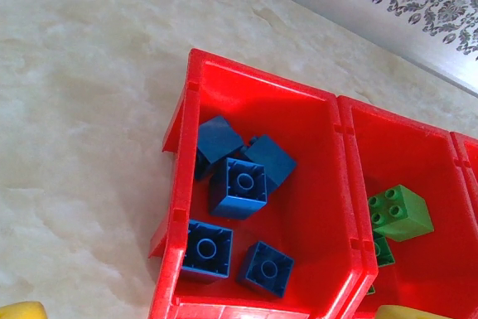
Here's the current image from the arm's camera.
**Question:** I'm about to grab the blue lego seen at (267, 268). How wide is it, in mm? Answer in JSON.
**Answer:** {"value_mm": 35}

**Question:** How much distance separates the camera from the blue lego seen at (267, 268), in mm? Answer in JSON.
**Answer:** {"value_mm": 245}

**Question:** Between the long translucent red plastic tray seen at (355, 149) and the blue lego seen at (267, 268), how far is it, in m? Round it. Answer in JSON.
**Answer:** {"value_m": 0.11}

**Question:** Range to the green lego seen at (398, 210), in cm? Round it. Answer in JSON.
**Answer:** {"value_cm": 26}

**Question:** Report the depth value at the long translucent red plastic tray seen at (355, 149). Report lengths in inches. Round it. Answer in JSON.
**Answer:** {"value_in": 9}

